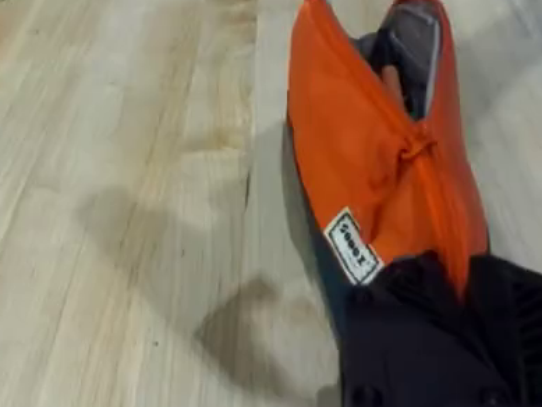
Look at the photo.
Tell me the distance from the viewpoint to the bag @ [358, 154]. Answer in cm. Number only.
20.7
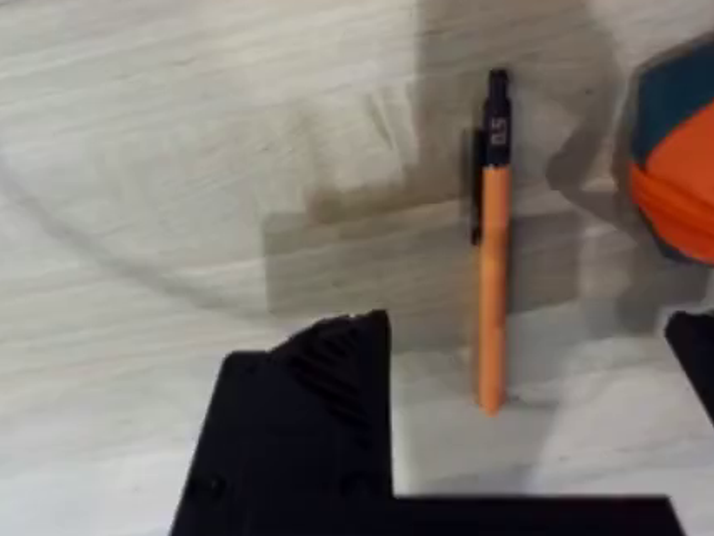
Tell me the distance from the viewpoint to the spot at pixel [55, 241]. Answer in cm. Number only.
23.6
